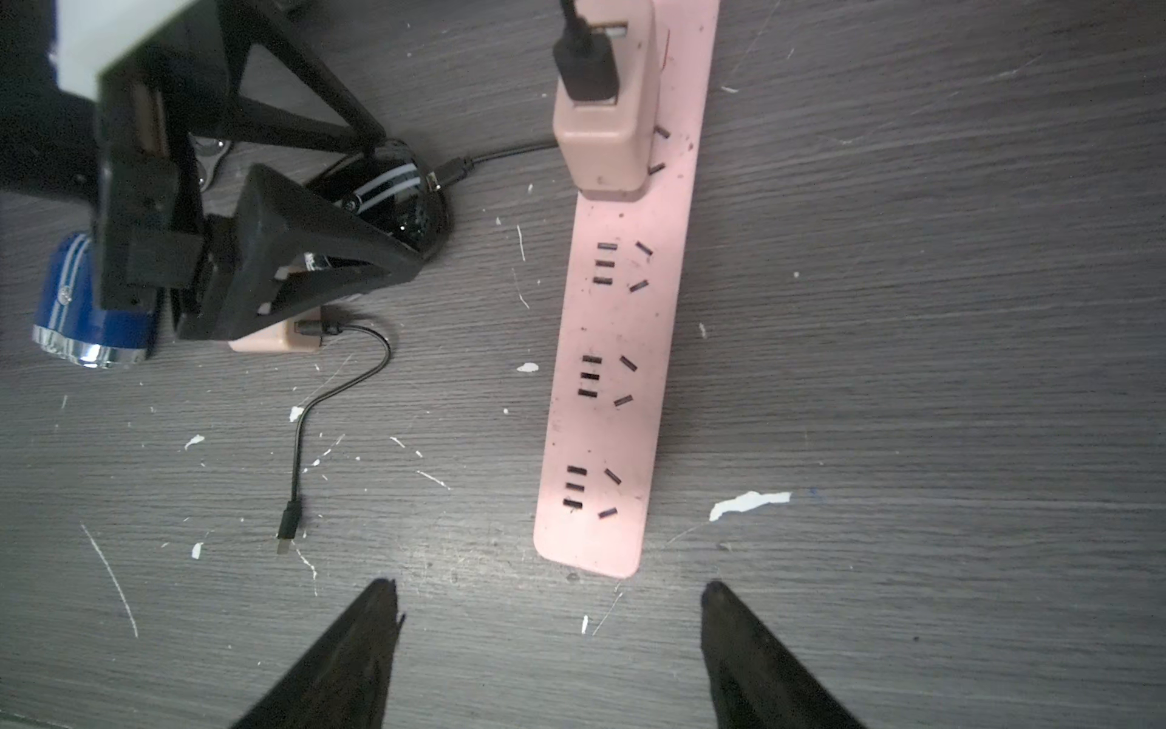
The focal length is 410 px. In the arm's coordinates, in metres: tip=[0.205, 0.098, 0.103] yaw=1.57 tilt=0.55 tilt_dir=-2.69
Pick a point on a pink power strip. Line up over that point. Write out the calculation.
Pink power strip: pixel (600, 411)
Where the gripper would land: (611, 510)
Error right in the image ~ -0.005 m
Error up in the image ~ 0.036 m
Image right, in the arm's axes = (cos(yaw), sin(yaw)) = (cos(1.57), sin(1.57)) = (0.001, 1.000)
Image up, in the arm's axes = (-sin(yaw), cos(yaw)) = (-1.000, 0.001)
Move = error right * image right + error up * image up = -0.005 * (0.001, 1.000) + 0.036 * (-1.000, 0.001) = (-0.036, -0.005) m
Goal = tip + move = (0.205, 0.098) + (-0.036, -0.005) = (0.169, 0.093) m
Length of the move = sqrt((-0.036)**2 + (-0.005)**2) = 0.036 m
Lined up to begin with (within 0.02 m)? 0.036 >= 0.02, so no
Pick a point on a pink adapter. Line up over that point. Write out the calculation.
Pink adapter: pixel (605, 146)
Where the gripper would land: (611, 510)
Error right in the image ~ 0.004 m
Error up in the image ~ 0.114 m
Image right, in the arm's axes = (cos(yaw), sin(yaw)) = (cos(1.57), sin(1.57)) = (0.001, 1.000)
Image up, in the arm's axes = (-sin(yaw), cos(yaw)) = (-1.000, 0.001)
Move = error right * image right + error up * image up = 0.004 * (0.001, 1.000) + 0.114 * (-1.000, 0.001) = (-0.114, 0.004) m
Goal = tip + move = (0.205, 0.098) + (-0.114, 0.004) = (0.091, 0.102) m
Length of the move = sqrt((-0.114)**2 + 0.004**2) = 0.114 m
Lined up to begin with (within 0.02 m)? 0.114 >= 0.02, so no
